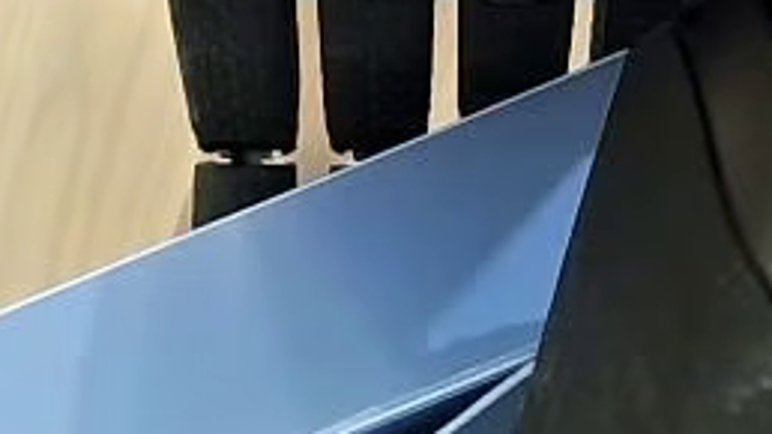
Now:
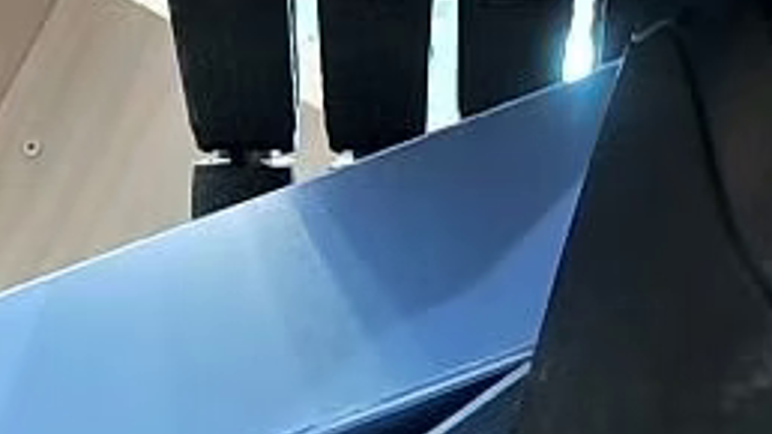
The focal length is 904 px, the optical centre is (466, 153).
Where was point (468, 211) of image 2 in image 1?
moved
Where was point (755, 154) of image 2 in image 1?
on the gripper
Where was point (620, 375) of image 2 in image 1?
on the gripper
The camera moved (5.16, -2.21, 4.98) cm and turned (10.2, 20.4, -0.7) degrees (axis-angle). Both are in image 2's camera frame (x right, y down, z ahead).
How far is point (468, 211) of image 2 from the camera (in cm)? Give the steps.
Match in image 1: it moved, so can't triangulate
Depth ≈ 11.1 cm
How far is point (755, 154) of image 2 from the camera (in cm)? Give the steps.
Match in image 1: it moves with the camera, so can't triangulate
Depth ≈ 6.5 cm
